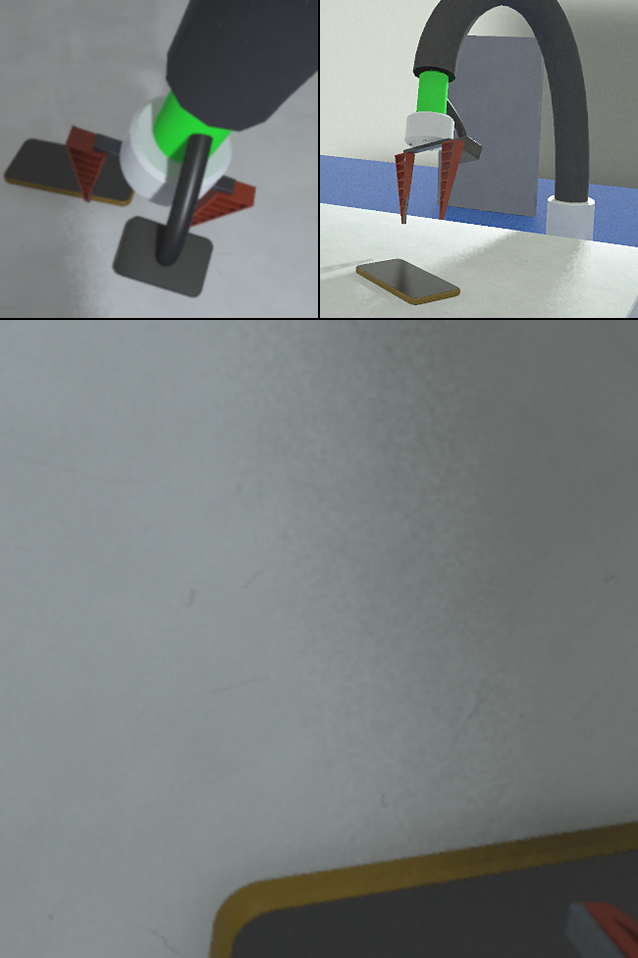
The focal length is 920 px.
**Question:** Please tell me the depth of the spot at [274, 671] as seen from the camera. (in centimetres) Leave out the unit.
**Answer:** 16.5

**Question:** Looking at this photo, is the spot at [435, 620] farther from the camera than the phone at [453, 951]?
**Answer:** No

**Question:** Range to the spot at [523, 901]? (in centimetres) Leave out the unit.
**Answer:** 21.7

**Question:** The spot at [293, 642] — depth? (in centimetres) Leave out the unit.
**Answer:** 16.4

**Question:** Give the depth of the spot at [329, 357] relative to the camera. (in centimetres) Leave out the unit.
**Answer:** 14.0

